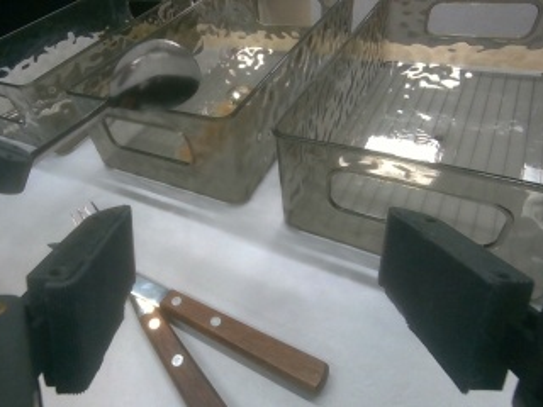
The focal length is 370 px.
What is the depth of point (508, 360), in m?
0.067
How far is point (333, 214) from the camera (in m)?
0.220
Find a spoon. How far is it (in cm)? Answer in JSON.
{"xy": [155, 80], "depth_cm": 25.0}
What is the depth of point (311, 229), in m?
0.241
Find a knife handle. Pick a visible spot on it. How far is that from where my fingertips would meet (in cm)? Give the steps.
Where the fingertips would meet: pixel (252, 225), depth ≈ 11.2 cm
Knife handle: pixel (277, 356), depth ≈ 18.1 cm
Ahead = object depth - fingertip depth = 18.1 - 11.2 = 6.9 cm
Right of the fingertips ≈ 1.8 cm
Down from the fingertips ≈ 6.9 cm
Total distance = sqrt(ahead^2 + right^2 + down^2) = sqrt(6.9^2 + 1.8^2 + 6.9^2) = 9.9 cm
